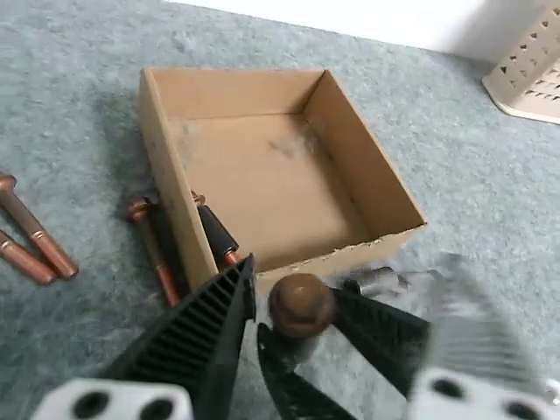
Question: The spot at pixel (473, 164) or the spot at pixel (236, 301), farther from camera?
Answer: The spot at pixel (473, 164).

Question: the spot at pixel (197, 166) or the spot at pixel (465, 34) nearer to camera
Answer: The spot at pixel (197, 166).

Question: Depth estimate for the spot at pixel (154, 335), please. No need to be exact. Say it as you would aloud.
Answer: Ninety-two millimetres.

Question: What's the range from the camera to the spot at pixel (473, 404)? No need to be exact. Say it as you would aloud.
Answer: Seventy millimetres.

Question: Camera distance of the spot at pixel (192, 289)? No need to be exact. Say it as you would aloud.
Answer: Two hundred thirty-five millimetres.

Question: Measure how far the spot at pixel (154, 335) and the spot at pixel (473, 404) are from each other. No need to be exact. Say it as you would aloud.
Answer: Sixty-eight millimetres.

